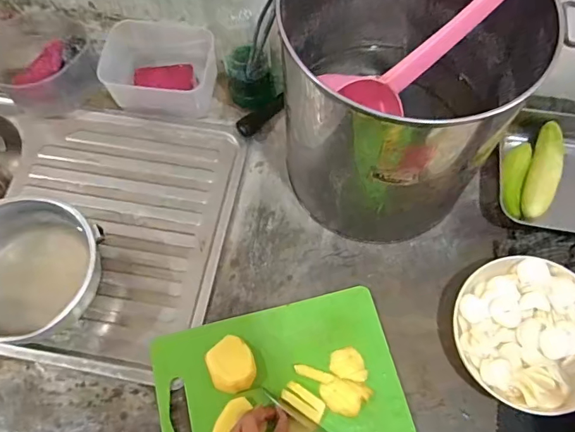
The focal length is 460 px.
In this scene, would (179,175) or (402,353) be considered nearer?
(402,353)

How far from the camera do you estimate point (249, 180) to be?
696 mm

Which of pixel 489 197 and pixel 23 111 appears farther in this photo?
pixel 23 111

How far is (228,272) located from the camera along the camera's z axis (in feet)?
2.094

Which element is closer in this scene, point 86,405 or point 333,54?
point 86,405

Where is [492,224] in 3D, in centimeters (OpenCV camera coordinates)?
(29.5, 1.5, 65.3)

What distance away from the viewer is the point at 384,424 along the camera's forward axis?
0.546m

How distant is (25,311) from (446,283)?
56.7cm

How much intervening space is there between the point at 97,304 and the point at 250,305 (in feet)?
0.677

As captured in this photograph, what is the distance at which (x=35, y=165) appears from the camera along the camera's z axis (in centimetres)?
71.2

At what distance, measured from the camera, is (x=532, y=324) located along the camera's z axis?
559 mm

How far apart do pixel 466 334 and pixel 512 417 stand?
109mm

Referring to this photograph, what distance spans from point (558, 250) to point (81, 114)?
2.402 ft

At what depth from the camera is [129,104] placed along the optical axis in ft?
2.410

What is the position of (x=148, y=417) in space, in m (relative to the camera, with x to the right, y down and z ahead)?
(-0.171, 0.251, 0.560)

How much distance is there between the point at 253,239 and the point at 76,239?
255 mm

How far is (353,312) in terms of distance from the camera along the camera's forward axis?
1.966ft

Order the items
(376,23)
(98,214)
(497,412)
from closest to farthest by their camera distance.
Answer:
(497,412) < (376,23) < (98,214)

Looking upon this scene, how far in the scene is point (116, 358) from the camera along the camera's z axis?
0.592 metres

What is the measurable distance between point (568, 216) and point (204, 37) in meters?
0.629

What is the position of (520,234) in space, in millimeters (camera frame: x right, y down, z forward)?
(326, 28, 633)

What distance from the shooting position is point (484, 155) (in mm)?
521

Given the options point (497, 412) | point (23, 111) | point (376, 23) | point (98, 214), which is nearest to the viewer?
point (497, 412)
